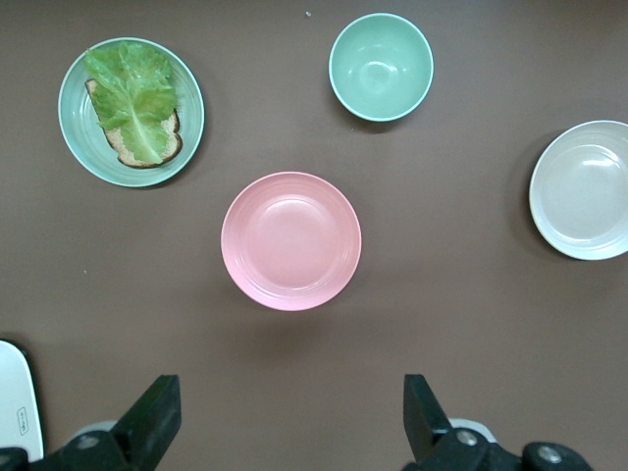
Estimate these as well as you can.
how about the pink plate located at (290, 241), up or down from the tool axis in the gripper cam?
Camera frame says up.

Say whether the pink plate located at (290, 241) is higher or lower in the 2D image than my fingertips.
In the 2D image, the pink plate located at (290, 241) appears higher than the fingertips.

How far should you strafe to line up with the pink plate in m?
Maybe 0.029m left.

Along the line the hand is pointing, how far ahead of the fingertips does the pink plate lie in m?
0.397m in the pointing direction.

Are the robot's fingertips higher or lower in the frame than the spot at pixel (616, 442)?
The robot's fingertips are higher in the frame.

